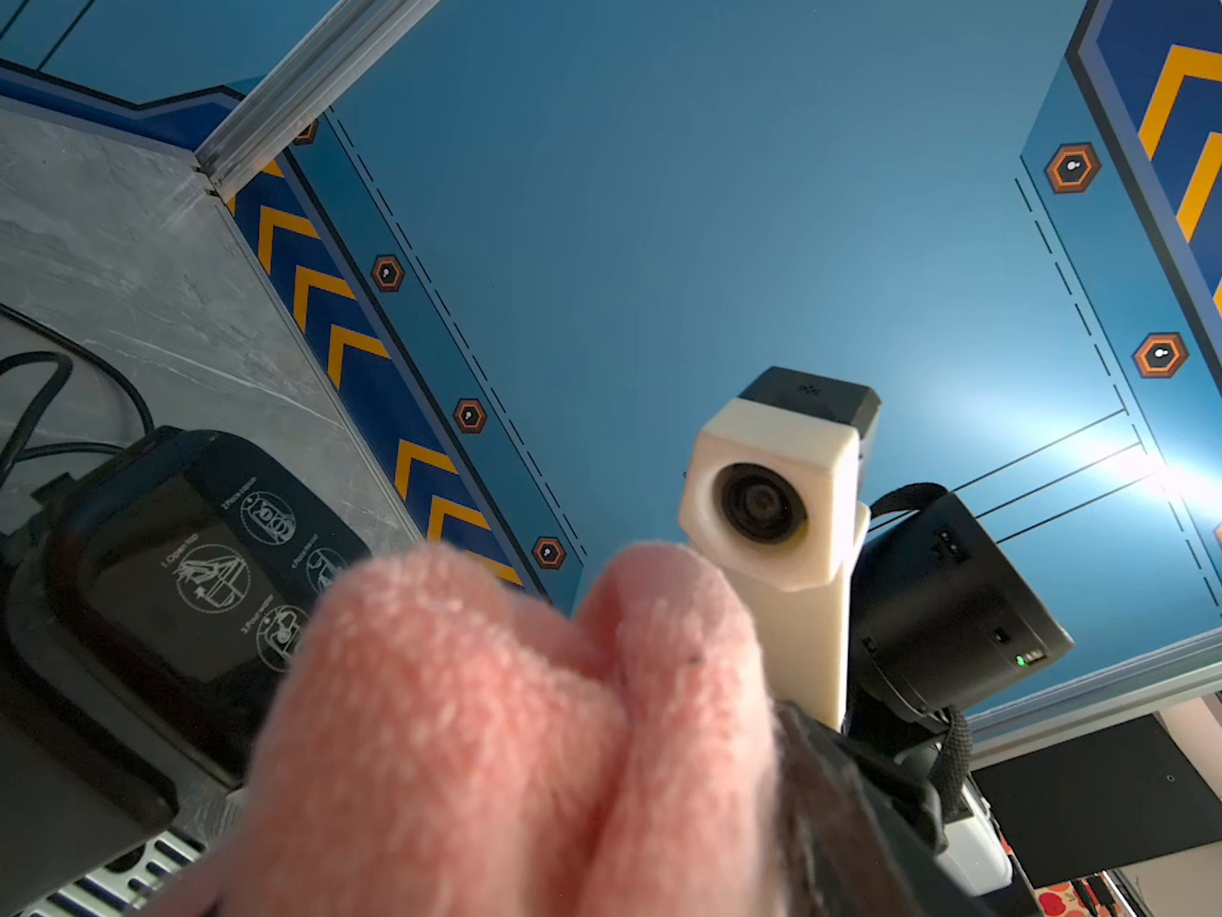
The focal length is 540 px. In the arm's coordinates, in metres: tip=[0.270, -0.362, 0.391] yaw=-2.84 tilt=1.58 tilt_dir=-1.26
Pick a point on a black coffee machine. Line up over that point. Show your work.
Black coffee machine: at (96, 622)
Where the gripper would land: left of the image
Offset right in the image ≈ -0.054 m (measured in the arm's xy plane; from this camera angle, the point appears right of the landing spot)
Offset up in the image ≈ 0.058 m
Image right, in the arm's axes = (cos(yaw), sin(yaw)) = (cos(-2.84), sin(-2.84)) = (-0.955, -0.297)
Image up, in the arm's axes = (-sin(yaw), cos(yaw)) = (0.297, -0.955)
Move = offset right · image right + offset up · image up = -0.054 · (-0.955, -0.297) + 0.058 · (0.297, -0.955) = (0.069, -0.039) m
Target = tip + move = (0.270, -0.362) + (0.069, -0.039) = (0.339, -0.401) m
Length of the move = √(0.069² + (-0.039)²) = 0.079 m
Lined up to begin with (within 0.02 m)? 0.079 ≥ 0.02, so no
